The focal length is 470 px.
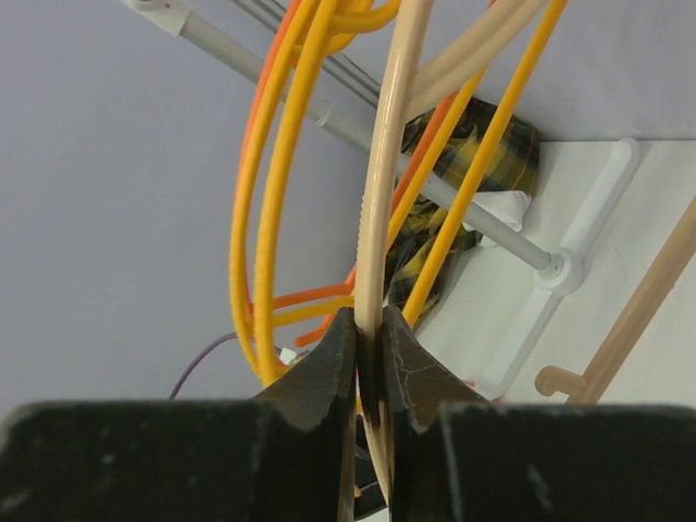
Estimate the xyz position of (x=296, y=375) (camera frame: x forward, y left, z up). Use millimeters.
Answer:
(91, 10, -22)

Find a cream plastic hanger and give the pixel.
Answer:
[384,196]

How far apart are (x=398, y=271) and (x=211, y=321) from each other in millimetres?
340

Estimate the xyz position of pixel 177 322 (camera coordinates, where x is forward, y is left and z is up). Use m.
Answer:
(0.816, 0.288, -0.105)

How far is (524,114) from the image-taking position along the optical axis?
2.213ft

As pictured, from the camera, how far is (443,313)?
2.417ft

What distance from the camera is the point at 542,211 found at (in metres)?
0.654

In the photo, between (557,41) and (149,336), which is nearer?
(557,41)

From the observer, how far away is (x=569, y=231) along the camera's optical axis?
580mm

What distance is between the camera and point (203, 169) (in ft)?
2.556

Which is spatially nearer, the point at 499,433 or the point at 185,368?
the point at 499,433

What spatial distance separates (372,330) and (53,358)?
79.0 centimetres

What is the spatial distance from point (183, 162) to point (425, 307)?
1.480ft

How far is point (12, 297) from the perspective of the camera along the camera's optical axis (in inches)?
27.99

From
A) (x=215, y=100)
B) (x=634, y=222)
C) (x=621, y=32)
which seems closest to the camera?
(x=621, y=32)

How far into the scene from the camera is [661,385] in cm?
43.8

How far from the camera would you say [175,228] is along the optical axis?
2.563 feet

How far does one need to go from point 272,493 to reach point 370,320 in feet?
0.295
